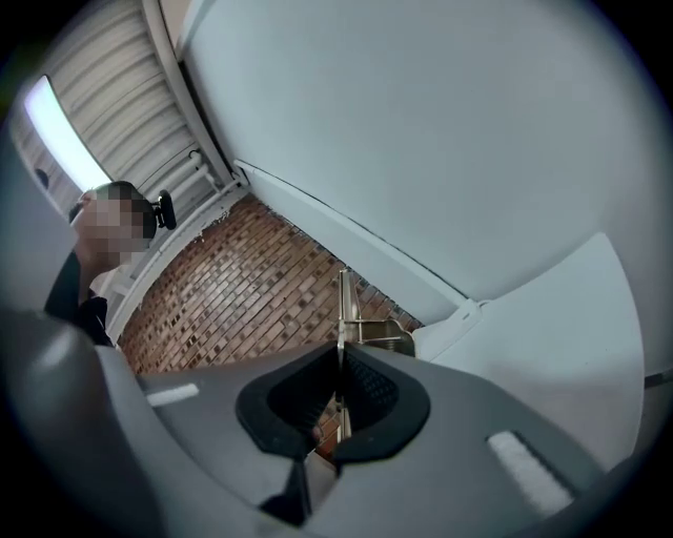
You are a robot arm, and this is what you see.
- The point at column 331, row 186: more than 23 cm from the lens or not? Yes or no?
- Yes
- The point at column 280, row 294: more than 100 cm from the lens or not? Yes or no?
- No
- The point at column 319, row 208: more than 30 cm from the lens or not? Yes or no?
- Yes
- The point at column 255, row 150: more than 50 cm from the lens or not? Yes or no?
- Yes
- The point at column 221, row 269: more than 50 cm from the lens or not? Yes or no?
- Yes
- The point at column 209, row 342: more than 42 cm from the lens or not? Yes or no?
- Yes
